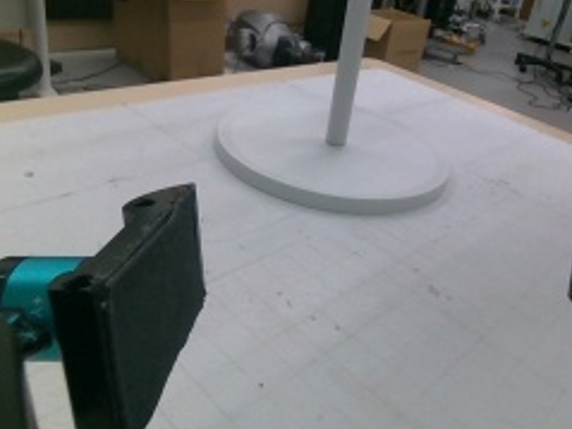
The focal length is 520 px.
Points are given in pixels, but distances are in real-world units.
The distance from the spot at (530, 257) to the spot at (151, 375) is 341 mm.
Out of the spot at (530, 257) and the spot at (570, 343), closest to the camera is the spot at (570, 343).
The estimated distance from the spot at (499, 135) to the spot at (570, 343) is 334 mm.
